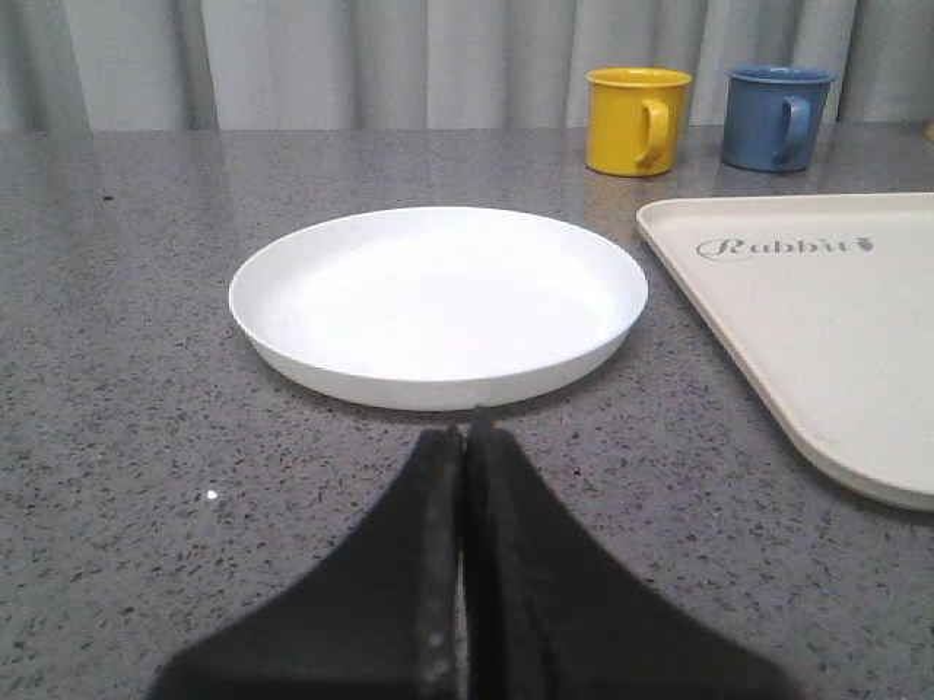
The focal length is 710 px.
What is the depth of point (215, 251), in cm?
41.5
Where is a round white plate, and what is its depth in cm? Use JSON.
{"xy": [438, 298], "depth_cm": 35.5}
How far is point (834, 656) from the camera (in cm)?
17.2
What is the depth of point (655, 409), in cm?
26.7
